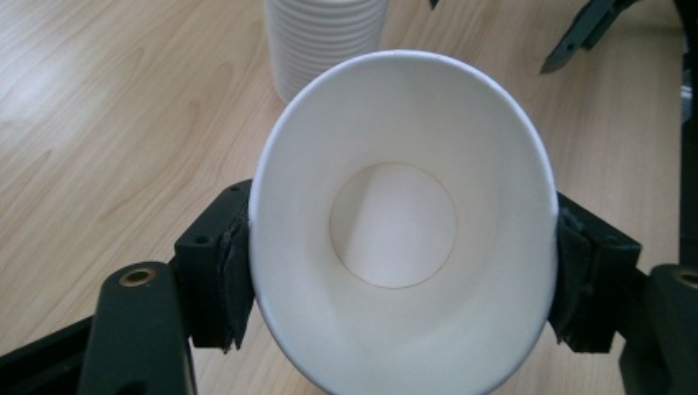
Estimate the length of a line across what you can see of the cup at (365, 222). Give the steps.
True size ~ 7.0 cm
Edges: (251, 222), (555, 222)
Size in pixels = 555 - 251 = 304 px
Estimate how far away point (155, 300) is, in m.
0.061
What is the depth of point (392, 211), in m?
0.133
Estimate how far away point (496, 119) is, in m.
0.088
